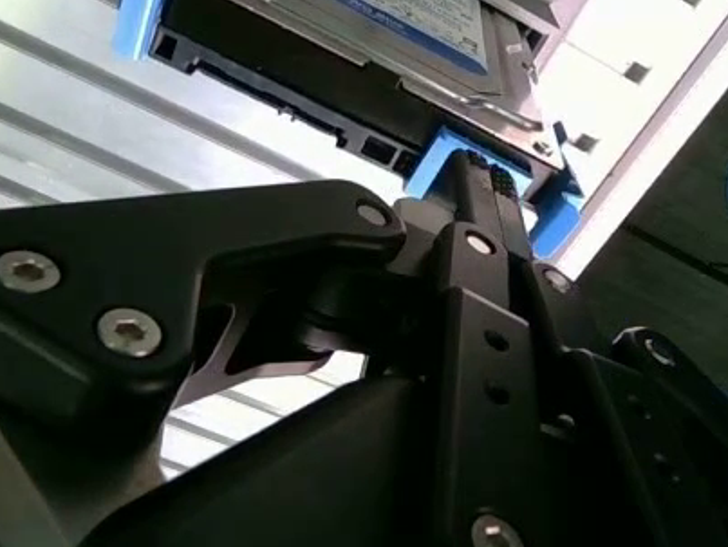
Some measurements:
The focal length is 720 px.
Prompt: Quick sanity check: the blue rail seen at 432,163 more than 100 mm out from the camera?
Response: yes

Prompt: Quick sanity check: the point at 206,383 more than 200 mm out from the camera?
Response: no

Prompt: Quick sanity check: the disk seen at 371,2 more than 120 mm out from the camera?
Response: yes

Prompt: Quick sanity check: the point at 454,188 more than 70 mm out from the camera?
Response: yes

